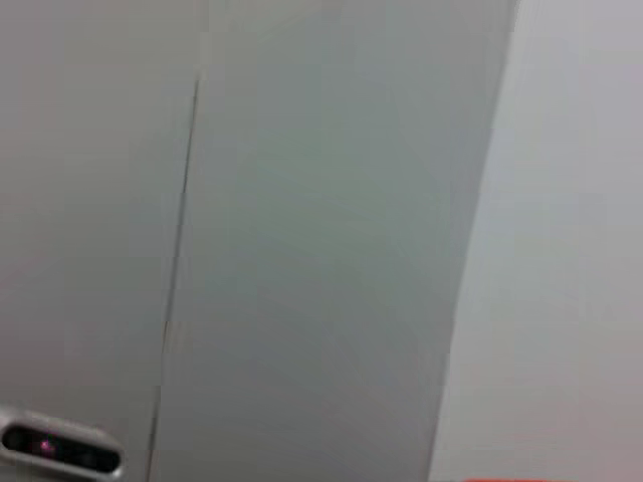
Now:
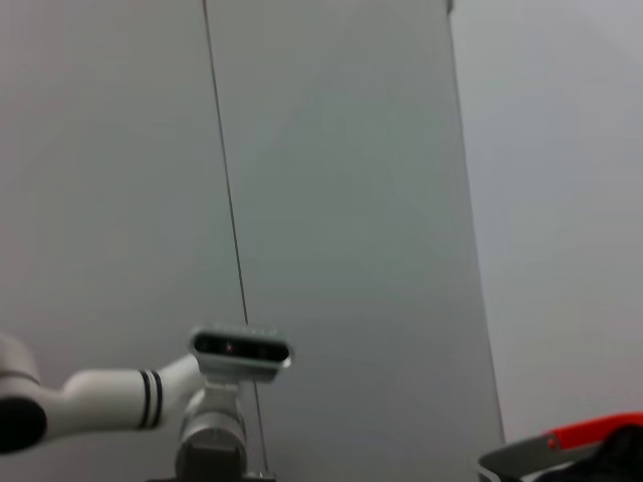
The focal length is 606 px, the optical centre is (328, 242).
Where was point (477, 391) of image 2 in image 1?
[434, 401]
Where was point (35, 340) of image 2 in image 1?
out of view
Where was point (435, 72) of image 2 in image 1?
[489, 26]
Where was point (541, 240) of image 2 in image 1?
[553, 259]
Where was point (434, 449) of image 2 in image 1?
[367, 452]
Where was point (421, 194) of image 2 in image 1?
[431, 168]
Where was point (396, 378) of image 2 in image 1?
[345, 366]
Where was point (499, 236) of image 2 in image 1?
[508, 240]
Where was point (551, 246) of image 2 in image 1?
[562, 269]
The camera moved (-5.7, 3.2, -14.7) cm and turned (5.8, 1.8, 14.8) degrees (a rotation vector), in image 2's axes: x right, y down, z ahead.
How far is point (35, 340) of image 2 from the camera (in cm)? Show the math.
In image 1: out of view, so can't triangulate
Depth by eye ≈ 73.9 cm
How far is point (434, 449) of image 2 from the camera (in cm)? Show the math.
In image 1: (367, 452)
Lens distortion: small
With the camera's turn undone = (367, 452) rotated by (-5.8, -1.8, -14.8) degrees = (412, 507)
Shift in y = 507 - 449 = 58 px
Pixels from centre = 507 - 242 = 265 px
Depth = (focal length * move down - pixels from centre * move ahead) / shift = (606 * 3.2 - 265 * (-14.7)) / 58 = (1939.2 - (-3895.5)) / 58 = 5834.7 / 58 = 100.6 cm
